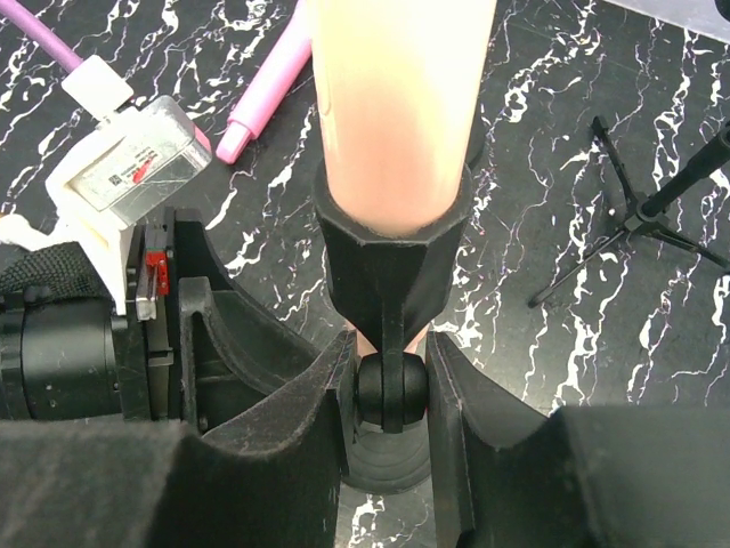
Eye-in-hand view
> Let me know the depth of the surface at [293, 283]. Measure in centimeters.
45.8
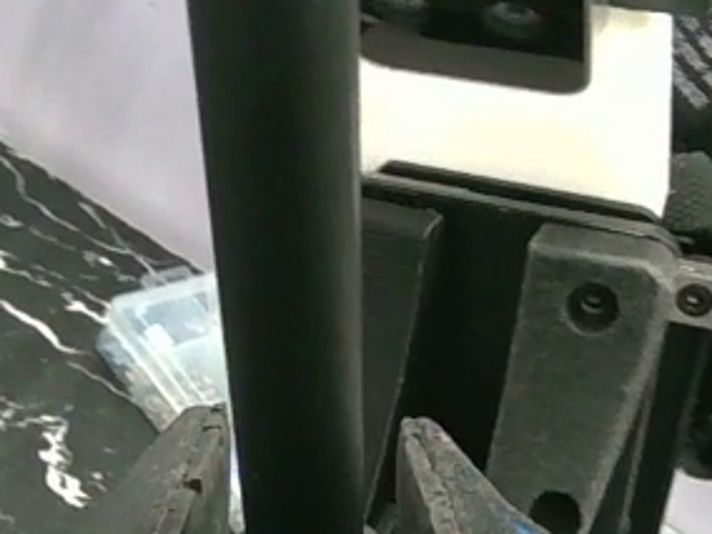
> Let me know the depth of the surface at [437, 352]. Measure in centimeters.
18.7
